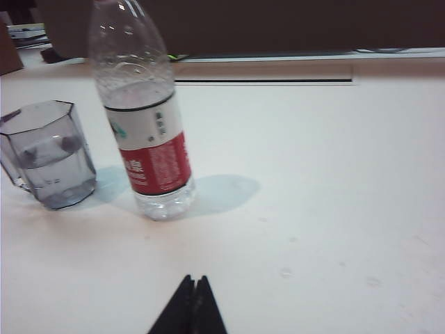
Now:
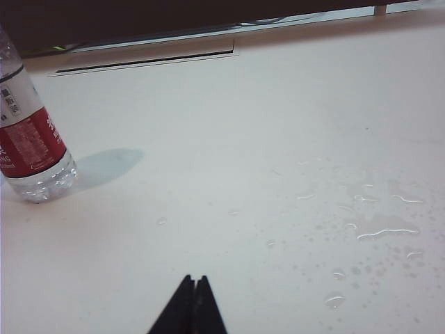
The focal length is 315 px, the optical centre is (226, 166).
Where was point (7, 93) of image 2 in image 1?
[160, 116]
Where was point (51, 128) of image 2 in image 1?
[185, 151]
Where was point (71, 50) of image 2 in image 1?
[183, 60]
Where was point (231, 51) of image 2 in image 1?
[350, 79]
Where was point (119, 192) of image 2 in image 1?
[237, 226]
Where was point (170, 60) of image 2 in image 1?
[286, 83]
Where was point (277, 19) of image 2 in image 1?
[399, 50]
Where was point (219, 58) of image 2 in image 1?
[337, 86]
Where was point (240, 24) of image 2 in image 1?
[358, 50]
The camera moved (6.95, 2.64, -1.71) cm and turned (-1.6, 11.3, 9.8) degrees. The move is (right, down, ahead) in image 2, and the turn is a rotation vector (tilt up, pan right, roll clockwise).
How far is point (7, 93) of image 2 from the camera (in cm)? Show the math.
Same point in image 1: (160, 116)
Lens distortion: small
Corrected for the turn = (160, 116) rotated by (1.6, -11.3, -9.8) degrees = (82, 122)
Shift in x = 82 - 7 = 75 px
Pixels from centre = 82 - 226 = -144 px
Depth = (focal length · move right - pixels from centre · move ahead) / shift = (315 · 6.95 - (-144) · (-1.71)) / 75 = (2189.25 - 246.24) / 75 = 1943.01 / 75 = 25.9 cm
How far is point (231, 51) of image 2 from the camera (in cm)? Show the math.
Same point in image 1: (350, 79)
Lens distortion: small
Corrected for the turn = (350, 79) rotated by (1.6, -11.3, -9.8) degrees = (267, 60)
Shift in x = 267 - 231 = 36 px
Pixels from centre = 267 - 226 = 41 px
Depth = (focal length · move right - pixels from centre · move ahead) / shift = (315 · 6.95 - 41 · (-1.71)) / 36 = (2189.25 - (-70.11)) / 36 = 2259.36 / 36 = 62.8 cm
